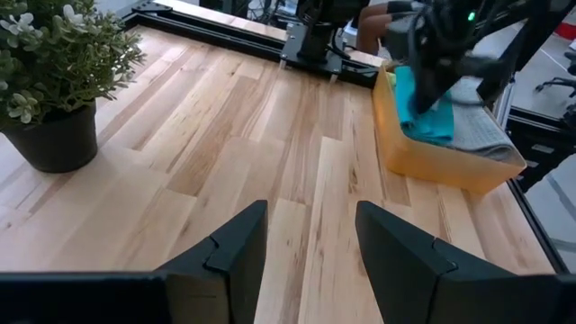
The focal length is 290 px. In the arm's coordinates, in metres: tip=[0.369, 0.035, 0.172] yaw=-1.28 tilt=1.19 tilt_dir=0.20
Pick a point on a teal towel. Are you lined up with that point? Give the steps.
Teal towel: at (431, 114)
Where the gripper would land if lowered vertically: below the picture
Gap right in the picture: about 0.235 m
Gap up in the picture: about 0.312 m
Picture right, in the arm's axes = (cos(yaw), sin(yaw)) = (cos(-1.28), sin(-1.28)) = (0.287, -0.958)
Picture up, in the arm's axes = (-sin(yaw), cos(yaw)) = (0.958, 0.287)
Move = gap right * picture right + gap up * picture up = 0.235 * (0.287, -0.958) + 0.312 * (0.958, 0.287) = (0.366, -0.136) m
Goal = tip + move = (0.369, 0.035) + (0.366, -0.136) = (0.735, -0.101) m
Length of the move = sqrt(0.366^2 + (-0.136)^2) = 0.390 m
Lined up (within 0.02 m)? 0.390 >= 0.02, so no
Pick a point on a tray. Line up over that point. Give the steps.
Tray: at (432, 157)
Where the gripper would land if lowered vertically: below the picture
Gap right in the picture: about 0.221 m
Gap up in the picture: about 0.237 m
Picture right, in the arm's axes = (cos(yaw), sin(yaw)) = (cos(-1.28), sin(-1.28)) = (0.287, -0.958)
Picture up, in the arm's axes = (-sin(yaw), cos(yaw)) = (0.958, 0.287)
Move = gap right * picture right + gap up * picture up = 0.221 * (0.287, -0.958) + 0.237 * (0.958, 0.287) = (0.290, -0.144) m
Goal = tip + move = (0.369, 0.035) + (0.290, -0.144) = (0.659, -0.109) m
Length of the move = sqrt(0.290^2 + (-0.144)^2) = 0.324 m
Lined up already (within 0.02 m)? 0.324 >= 0.02, so no
